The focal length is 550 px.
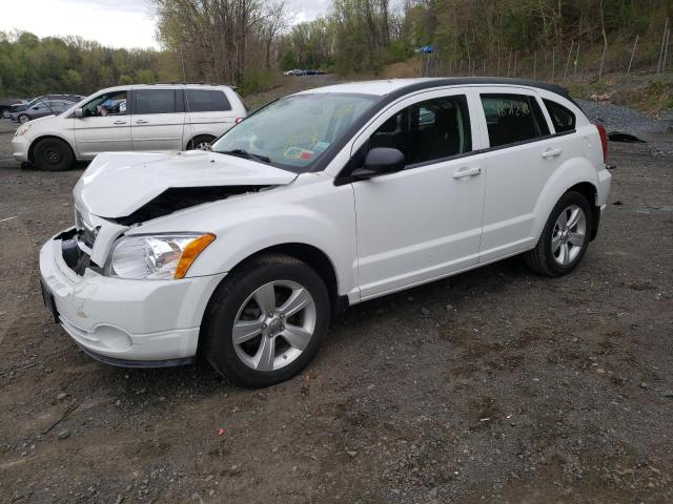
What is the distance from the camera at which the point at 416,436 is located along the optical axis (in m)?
2.78

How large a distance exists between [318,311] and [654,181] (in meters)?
7.95

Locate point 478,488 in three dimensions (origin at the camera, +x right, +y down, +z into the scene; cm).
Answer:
(63, 105, 243)

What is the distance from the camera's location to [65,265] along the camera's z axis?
10.8ft

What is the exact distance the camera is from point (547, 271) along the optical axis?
481 cm

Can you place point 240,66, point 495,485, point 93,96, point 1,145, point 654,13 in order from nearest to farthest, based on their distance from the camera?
point 495,485
point 93,96
point 1,145
point 654,13
point 240,66

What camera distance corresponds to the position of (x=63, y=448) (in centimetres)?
274

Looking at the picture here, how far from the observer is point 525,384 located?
3.23 m

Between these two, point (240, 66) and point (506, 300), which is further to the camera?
point (240, 66)

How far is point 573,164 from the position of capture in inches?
184

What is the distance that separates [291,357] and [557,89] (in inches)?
134

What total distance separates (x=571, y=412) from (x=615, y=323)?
4.38ft

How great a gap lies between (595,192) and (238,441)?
387 cm

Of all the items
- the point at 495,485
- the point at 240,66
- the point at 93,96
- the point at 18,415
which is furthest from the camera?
the point at 240,66

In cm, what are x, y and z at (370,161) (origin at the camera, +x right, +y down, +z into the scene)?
(21, -55, 331)

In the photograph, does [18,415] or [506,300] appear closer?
[18,415]

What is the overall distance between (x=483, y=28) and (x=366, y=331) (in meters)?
45.5

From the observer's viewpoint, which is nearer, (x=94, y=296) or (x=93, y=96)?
(x=94, y=296)

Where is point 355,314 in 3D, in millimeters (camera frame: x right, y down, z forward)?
(150, 481, 4234)

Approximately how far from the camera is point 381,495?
2.41 meters

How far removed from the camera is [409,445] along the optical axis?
2715mm

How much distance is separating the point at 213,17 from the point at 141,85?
28741 mm

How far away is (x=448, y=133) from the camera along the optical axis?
393 cm
